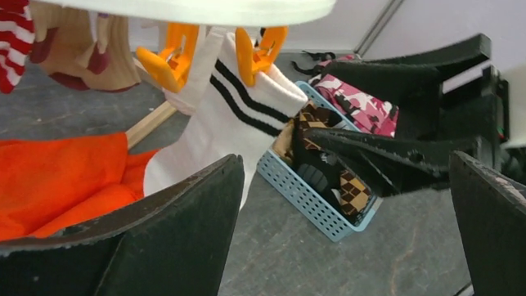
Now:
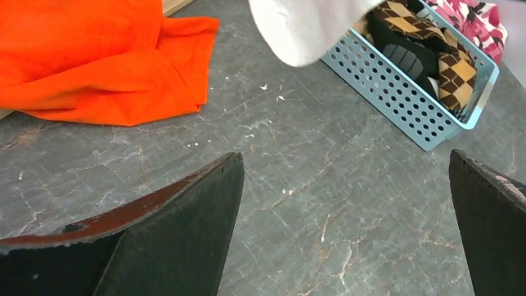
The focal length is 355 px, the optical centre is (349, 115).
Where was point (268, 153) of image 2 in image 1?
hidden
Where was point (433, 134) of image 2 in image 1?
[337, 231]
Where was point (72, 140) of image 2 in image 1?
hidden
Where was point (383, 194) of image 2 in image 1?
[292, 282]
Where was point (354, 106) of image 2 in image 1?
[278, 208]
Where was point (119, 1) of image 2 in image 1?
[95, 152]
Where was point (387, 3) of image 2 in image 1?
[308, 124]
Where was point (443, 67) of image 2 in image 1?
[343, 182]
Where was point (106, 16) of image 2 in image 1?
[85, 167]
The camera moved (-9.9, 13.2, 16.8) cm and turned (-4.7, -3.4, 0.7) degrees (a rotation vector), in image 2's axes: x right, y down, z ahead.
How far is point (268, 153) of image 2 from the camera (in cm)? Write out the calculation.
In image 1: hidden, so can't triangulate
Depth by eye ≈ 40.2 cm
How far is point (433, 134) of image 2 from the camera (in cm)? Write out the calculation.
In image 1: (337, 231)
Lens distortion: small
Corrected for the turn = (337, 231) rotated by (4.7, 3.4, -0.7) degrees = (359, 200)
Disparity in x = 359 − 433 = -74 px
Pixels from centre = 359 − 349 = 10 px
Depth = (focal length × move right − pixels from centre × move ahead) / disparity = (355 × (-9.9) − 10 × 16.8) / (-74) = (-3514.5 − 168) / (-74) = -3682.5 / (-74) = 49.8 cm
